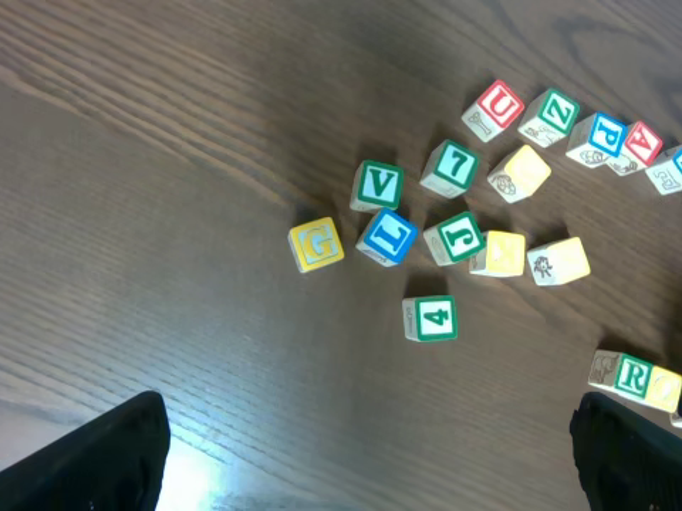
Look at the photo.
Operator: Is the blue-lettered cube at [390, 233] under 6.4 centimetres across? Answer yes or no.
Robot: yes
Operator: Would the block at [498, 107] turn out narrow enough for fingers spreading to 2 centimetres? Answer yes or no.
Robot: no
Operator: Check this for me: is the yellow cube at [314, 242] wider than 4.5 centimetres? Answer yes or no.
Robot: no
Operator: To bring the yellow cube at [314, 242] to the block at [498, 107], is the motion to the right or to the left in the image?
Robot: right
